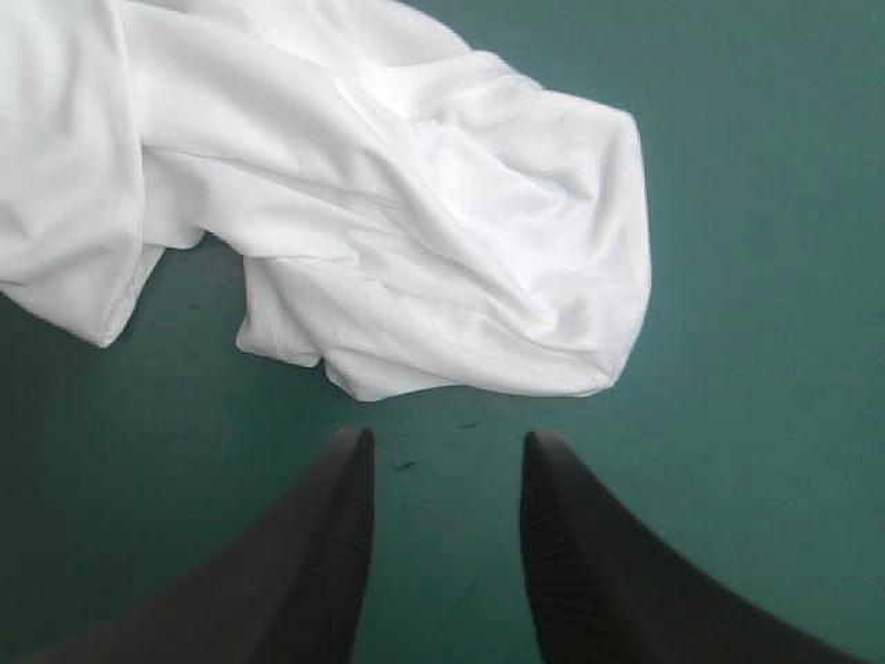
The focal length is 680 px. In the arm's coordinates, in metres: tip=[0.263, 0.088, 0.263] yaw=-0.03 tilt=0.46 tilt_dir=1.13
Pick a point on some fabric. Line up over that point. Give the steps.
Fabric: pixel (432, 213)
Where the gripper would land: (364, 397)
Error right in the picture: about 0.027 m
Error up in the picture: about 0.078 m
Picture right, in the arm's axes = (cos(yaw), sin(yaw)) = (cos(-0.03), sin(-0.03)) = (1.000, -0.030)
Picture up, in the arm's axes = (-sin(yaw), cos(yaw)) = (0.030, 1.000)
Move = error right * picture right + error up * picture up = 0.027 * (1.000, -0.030) + 0.078 * (0.030, 1.000) = (0.029, 0.077) m
Target = tip + move = (0.263, 0.088) + (0.029, 0.077) = (0.292, 0.165) m
Distance to move = sqrt(0.029^2 + 0.077^2) = 0.082 m
Lined up already (within 0.02 m)? 0.082 >= 0.02, so no
